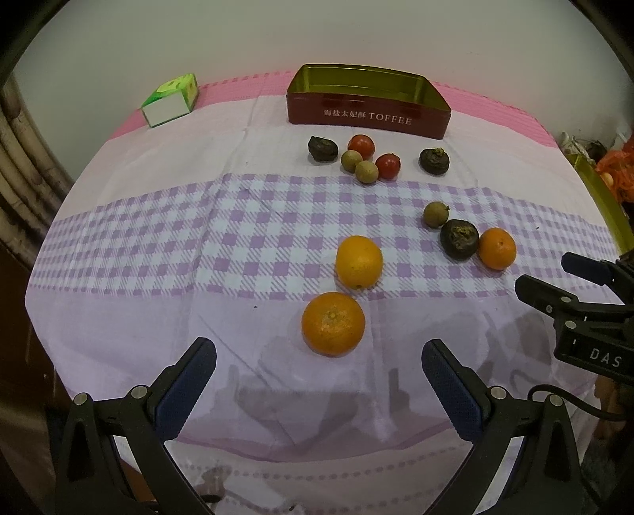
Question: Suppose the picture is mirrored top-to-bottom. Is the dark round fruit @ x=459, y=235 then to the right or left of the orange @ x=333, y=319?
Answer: right

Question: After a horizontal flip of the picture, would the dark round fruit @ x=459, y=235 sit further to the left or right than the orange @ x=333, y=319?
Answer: left

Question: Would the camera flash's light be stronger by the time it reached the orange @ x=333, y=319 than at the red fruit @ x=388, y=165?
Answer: yes

